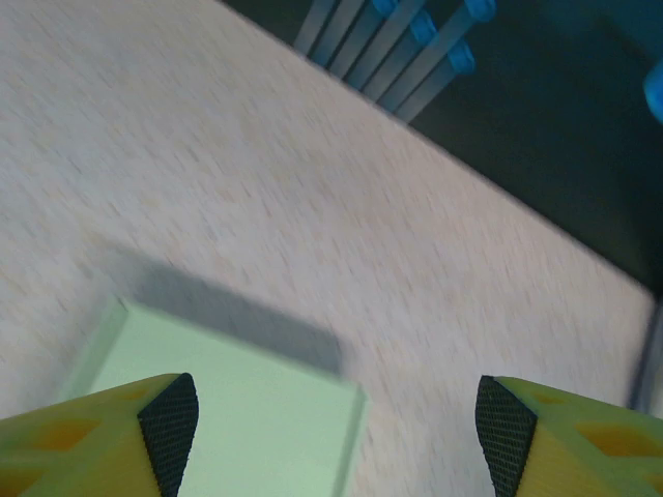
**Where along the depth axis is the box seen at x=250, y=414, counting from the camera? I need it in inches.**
8.3 inches

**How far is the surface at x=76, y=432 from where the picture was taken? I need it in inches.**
2.8 inches

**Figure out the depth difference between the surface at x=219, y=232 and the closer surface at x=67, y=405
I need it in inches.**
8.0 inches

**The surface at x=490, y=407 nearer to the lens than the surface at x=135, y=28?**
yes

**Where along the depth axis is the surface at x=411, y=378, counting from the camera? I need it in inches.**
12.0 inches

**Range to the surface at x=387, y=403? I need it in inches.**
11.4 inches

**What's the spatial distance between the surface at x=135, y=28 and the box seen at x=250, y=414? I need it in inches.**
11.1 inches

